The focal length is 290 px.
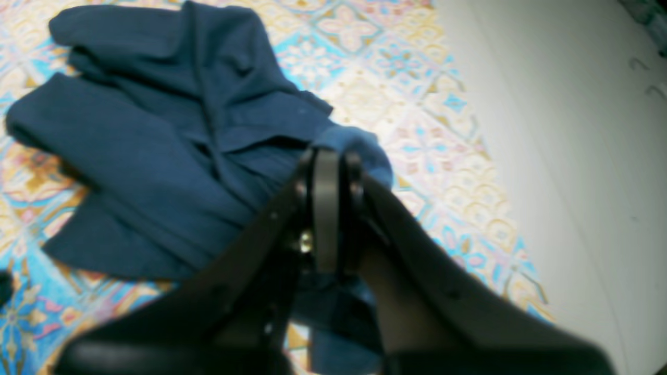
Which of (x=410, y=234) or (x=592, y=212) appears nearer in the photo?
(x=410, y=234)

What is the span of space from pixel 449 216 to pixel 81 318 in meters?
0.326

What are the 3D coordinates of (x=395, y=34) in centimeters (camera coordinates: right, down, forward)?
(8.8, -21.9, 40.5)

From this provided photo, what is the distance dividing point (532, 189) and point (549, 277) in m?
0.101

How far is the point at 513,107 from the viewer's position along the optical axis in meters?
0.390

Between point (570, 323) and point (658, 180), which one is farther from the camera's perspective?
point (658, 180)

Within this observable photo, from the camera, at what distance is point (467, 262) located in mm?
281

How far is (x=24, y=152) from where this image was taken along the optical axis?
0.241 metres

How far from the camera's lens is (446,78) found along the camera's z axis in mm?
387

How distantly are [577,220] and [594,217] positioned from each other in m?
0.028

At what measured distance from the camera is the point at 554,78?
437mm

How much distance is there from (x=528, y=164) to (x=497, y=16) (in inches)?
11.42

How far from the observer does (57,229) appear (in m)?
0.223

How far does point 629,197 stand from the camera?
1.191ft

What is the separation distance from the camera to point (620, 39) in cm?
53.2

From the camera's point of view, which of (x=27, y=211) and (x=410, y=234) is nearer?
(x=410, y=234)

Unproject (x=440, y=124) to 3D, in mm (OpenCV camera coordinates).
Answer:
(131, -79, 350)

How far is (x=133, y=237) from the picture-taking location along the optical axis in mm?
197

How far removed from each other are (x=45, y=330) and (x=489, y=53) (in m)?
0.583

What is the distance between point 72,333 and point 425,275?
10.33 inches

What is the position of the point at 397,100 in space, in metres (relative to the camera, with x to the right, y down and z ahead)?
(0.080, -0.109, 0.353)

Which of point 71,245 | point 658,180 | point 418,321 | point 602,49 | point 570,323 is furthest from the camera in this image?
point 602,49

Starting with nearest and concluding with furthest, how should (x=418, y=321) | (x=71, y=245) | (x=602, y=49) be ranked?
(x=418, y=321), (x=71, y=245), (x=602, y=49)
